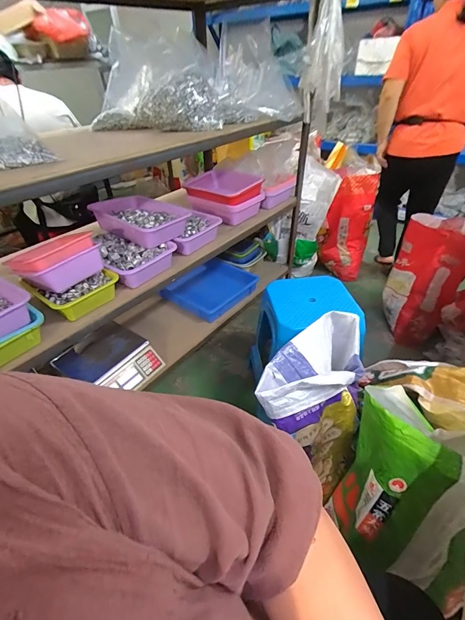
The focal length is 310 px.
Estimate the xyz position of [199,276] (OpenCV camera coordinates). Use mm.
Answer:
(-176, -176, 1657)

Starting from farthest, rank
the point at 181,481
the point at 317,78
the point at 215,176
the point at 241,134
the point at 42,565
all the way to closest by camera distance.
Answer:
the point at 215,176, the point at 317,78, the point at 241,134, the point at 181,481, the point at 42,565

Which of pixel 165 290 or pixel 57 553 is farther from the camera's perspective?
pixel 165 290

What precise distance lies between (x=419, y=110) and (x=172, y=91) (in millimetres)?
1178

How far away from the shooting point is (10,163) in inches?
27.00

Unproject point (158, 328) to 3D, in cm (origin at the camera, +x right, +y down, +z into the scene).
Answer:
(-32.1, 7.8, 134.9)

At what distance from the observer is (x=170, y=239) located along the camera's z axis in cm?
103.4

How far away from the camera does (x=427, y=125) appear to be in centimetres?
143.8

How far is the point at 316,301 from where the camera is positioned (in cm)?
107.5

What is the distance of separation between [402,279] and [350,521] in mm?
1155

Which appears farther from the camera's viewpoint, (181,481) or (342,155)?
(342,155)

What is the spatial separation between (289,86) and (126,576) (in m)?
1.41

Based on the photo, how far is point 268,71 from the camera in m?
1.12

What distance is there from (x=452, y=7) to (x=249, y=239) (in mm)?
1233

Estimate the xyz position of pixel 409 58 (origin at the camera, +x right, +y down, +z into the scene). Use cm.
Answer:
(75.6, -107.4, 133.2)

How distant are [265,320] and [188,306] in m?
0.37

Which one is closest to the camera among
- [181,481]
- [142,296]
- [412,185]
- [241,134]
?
[181,481]

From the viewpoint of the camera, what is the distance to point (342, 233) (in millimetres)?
1886

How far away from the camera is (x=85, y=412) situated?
0.510 ft

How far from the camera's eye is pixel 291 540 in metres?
0.22

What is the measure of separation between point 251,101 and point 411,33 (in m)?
0.78

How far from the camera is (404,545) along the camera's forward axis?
0.57m

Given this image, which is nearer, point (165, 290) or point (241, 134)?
point (241, 134)
